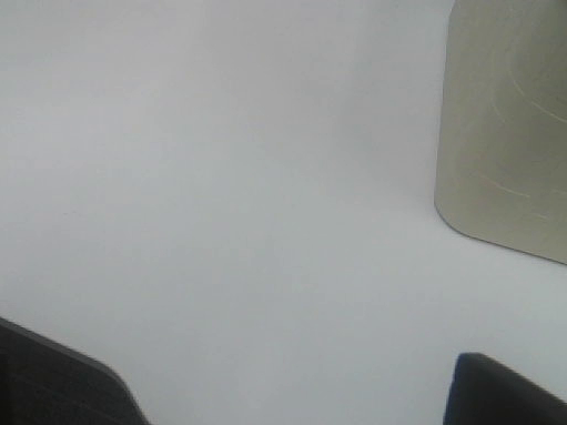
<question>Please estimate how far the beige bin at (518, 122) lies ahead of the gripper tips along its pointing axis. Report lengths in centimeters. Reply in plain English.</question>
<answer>22.0 cm more.</answer>
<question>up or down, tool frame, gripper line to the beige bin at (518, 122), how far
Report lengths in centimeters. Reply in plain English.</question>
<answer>Roughly 2.4 cm up.</answer>
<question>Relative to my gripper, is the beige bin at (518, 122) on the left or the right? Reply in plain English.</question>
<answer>Right, I think.</answer>
